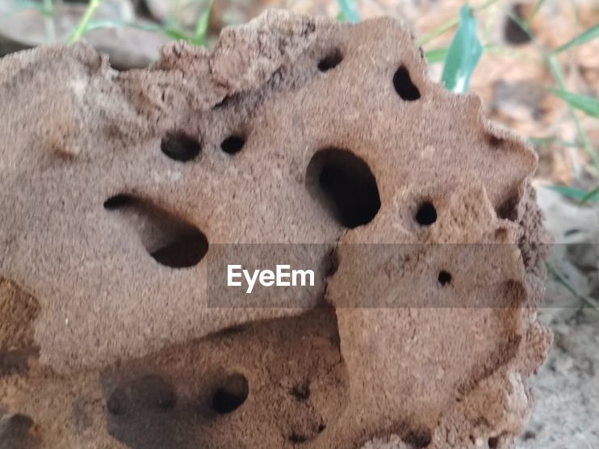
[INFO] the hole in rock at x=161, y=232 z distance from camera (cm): 25.6
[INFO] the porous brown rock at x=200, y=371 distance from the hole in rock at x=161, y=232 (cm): 3.6
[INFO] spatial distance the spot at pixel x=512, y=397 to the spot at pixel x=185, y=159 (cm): 9.6
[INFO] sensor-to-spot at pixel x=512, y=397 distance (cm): 23.5
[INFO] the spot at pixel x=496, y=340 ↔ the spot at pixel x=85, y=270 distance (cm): 9.6
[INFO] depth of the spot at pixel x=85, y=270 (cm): 24.3
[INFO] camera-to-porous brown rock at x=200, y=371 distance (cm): 26.4
